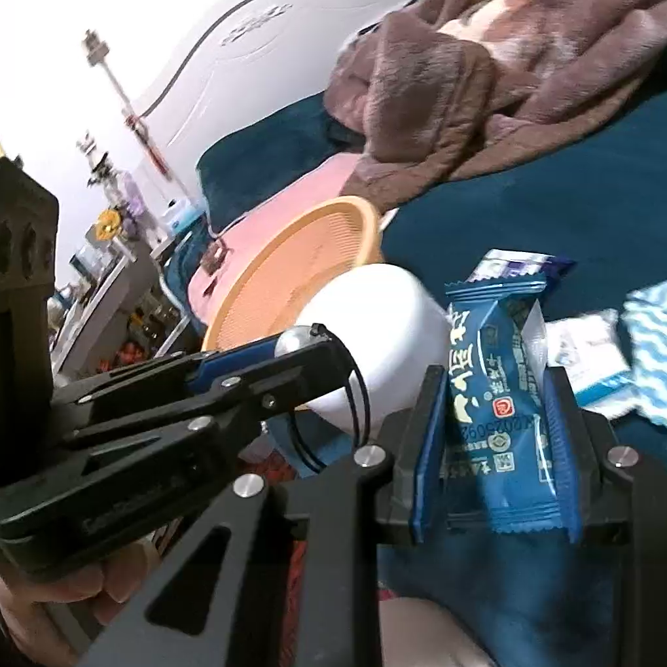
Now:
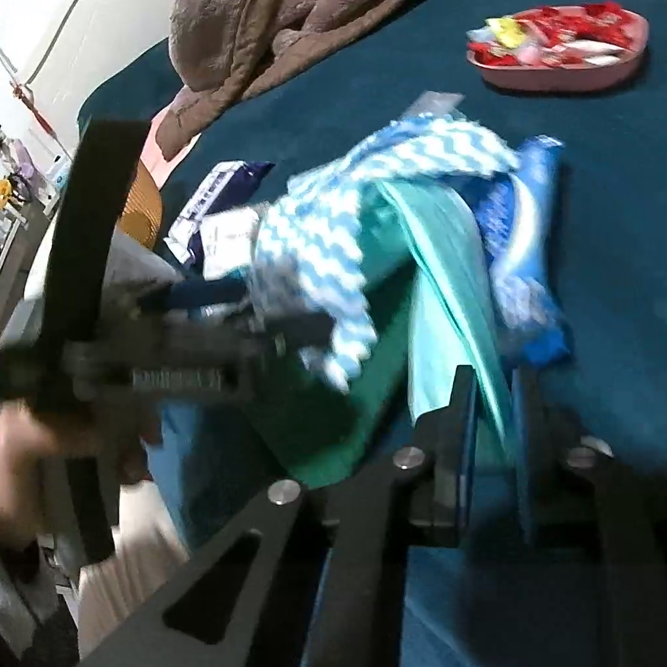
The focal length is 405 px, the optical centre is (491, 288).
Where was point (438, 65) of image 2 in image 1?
out of view
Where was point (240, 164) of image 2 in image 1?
[541, 257]
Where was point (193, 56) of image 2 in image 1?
[396, 124]
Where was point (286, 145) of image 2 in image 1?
[575, 242]
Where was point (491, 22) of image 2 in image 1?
out of view
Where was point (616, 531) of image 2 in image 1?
on the gripper
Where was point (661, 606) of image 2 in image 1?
on the gripper
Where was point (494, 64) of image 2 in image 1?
out of view
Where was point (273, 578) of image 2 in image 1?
on the gripper
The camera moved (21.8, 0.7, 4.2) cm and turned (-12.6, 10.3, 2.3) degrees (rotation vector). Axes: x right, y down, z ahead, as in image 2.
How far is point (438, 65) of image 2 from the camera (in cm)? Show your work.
In image 1: out of view, so can't triangulate
Depth ≈ 35.1 cm
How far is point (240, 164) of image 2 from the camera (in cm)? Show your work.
In image 1: (541, 257)
Lens distortion: too large to triangulate
Depth ≈ 31.6 cm
